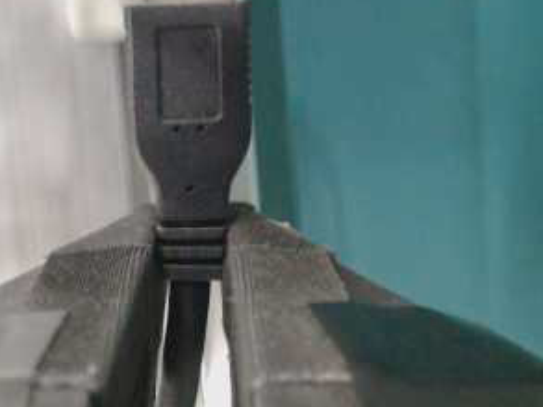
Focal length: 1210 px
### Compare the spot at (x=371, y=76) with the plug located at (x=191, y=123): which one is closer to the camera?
The plug located at (x=191, y=123)

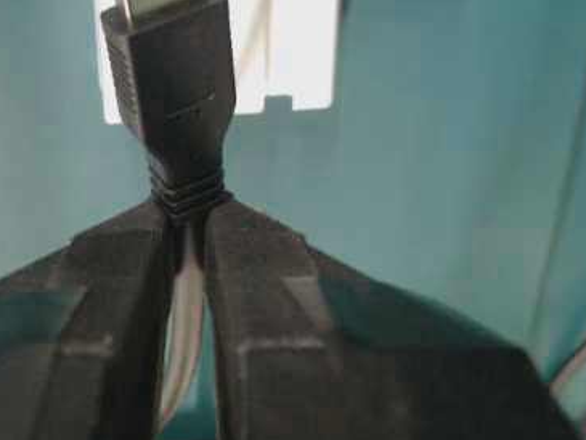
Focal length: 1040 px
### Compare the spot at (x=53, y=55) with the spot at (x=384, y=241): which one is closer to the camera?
The spot at (x=53, y=55)

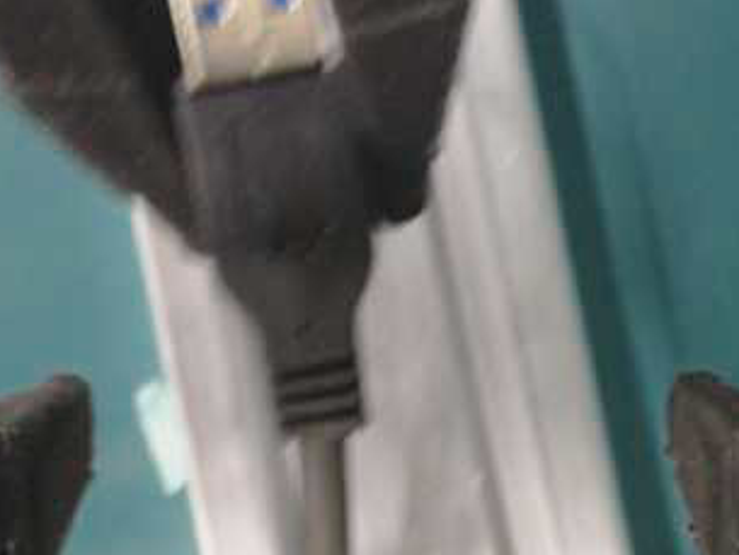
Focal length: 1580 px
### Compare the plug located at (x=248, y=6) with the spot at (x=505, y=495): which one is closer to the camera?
The plug located at (x=248, y=6)

